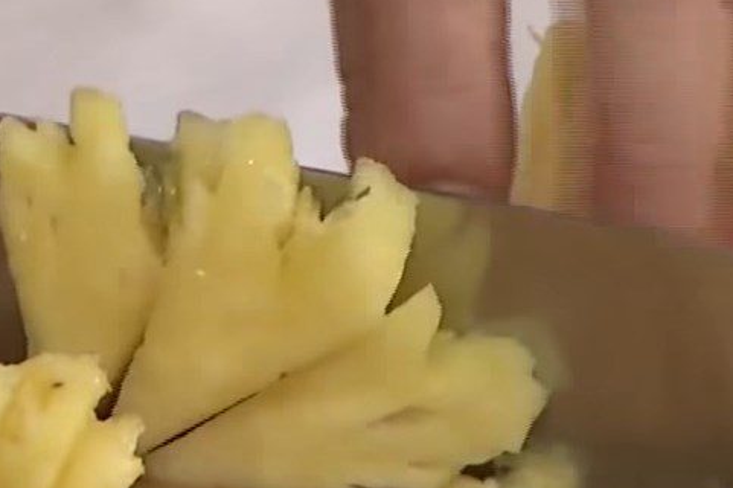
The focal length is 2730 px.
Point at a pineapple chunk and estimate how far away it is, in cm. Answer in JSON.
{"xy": [372, 421], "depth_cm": 33.4}
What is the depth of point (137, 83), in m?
0.464
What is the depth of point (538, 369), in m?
0.339
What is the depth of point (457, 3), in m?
0.351
